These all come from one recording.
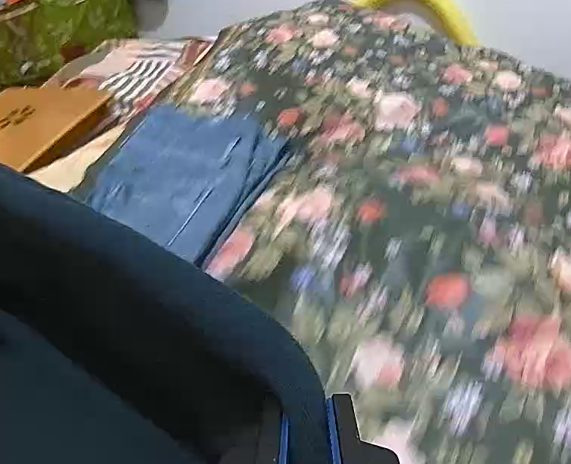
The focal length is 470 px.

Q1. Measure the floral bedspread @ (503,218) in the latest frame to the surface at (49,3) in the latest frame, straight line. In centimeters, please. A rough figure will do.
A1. 147 cm

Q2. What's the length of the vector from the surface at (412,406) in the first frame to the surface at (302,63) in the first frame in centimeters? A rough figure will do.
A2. 49 cm

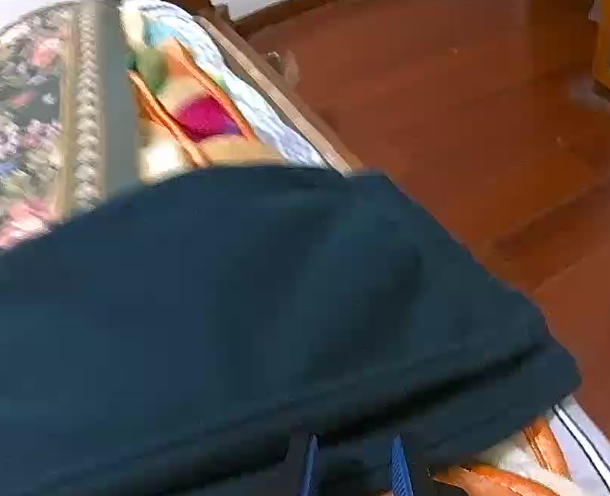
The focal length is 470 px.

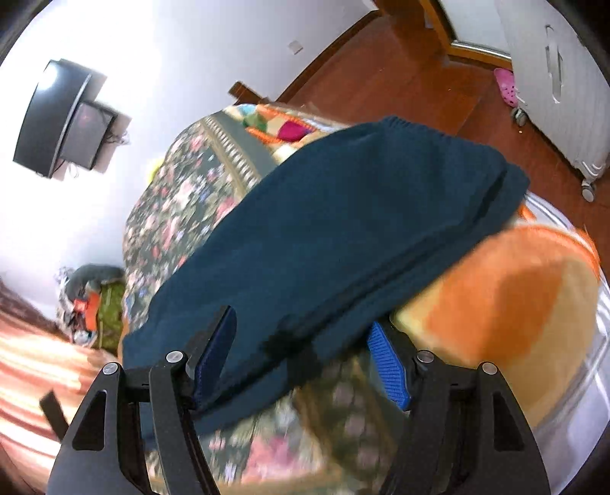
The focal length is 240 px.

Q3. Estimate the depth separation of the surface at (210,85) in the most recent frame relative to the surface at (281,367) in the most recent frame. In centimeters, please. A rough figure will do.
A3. 101 cm

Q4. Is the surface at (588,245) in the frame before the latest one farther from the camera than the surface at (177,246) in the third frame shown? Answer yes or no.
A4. yes

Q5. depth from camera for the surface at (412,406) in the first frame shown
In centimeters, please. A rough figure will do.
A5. 26 cm

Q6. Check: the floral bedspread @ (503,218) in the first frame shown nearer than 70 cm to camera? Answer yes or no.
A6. yes

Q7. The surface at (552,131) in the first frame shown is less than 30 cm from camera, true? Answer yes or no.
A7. no

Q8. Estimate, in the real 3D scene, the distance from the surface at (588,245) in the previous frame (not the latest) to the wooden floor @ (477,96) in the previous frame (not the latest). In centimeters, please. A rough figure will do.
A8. 50 cm

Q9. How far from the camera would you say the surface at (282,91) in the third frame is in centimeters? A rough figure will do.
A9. 139 cm

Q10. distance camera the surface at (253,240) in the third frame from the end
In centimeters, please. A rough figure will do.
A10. 35 cm

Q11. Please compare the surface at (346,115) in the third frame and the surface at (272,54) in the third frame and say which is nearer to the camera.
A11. the surface at (346,115) in the third frame

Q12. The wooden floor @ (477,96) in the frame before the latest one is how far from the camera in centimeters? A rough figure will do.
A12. 109 cm

